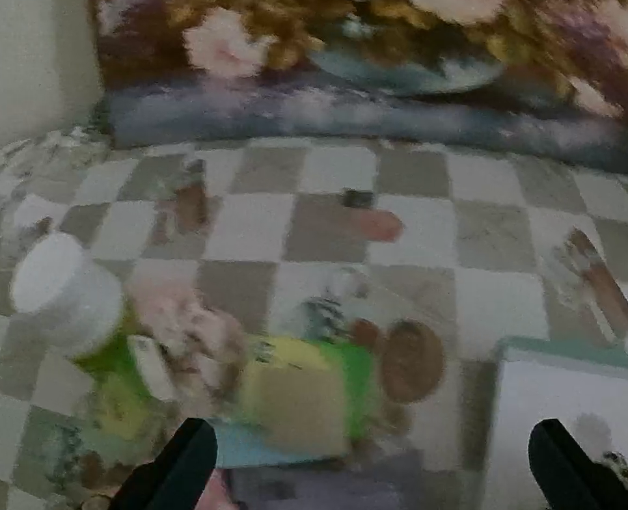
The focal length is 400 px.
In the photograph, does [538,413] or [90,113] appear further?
[90,113]

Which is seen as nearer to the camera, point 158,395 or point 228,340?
point 158,395

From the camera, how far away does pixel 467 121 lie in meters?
0.334

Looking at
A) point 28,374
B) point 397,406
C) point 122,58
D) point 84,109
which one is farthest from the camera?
point 84,109

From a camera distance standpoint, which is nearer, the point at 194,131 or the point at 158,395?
the point at 158,395

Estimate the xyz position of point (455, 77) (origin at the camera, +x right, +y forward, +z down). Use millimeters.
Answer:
(117, 311, -160)

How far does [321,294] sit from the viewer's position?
26.5cm

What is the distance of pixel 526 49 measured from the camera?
276mm

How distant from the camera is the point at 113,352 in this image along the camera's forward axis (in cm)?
20.9

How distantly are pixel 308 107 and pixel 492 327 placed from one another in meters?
0.253

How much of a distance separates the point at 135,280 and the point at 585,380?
0.331m

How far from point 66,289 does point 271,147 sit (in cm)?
24.4

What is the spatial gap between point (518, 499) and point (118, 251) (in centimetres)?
34.7

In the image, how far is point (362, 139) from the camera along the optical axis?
1.196ft

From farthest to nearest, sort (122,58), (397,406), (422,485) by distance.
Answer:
(122,58), (397,406), (422,485)

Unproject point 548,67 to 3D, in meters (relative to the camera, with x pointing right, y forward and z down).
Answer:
(0.196, 0.279, -0.175)

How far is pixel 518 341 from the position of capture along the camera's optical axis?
19.6 cm

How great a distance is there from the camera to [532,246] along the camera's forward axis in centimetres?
26.7

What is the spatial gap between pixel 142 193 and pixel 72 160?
0.456ft

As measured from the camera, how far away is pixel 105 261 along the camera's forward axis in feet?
1.031

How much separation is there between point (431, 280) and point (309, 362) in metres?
0.112

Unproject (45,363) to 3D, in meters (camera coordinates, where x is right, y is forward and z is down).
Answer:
(-0.220, 0.260, 0.076)

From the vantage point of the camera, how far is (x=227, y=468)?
0.189 metres
